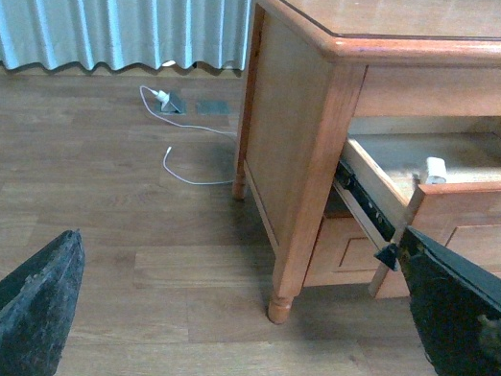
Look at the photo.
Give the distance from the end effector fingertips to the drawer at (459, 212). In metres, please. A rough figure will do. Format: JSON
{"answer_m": 0.34}
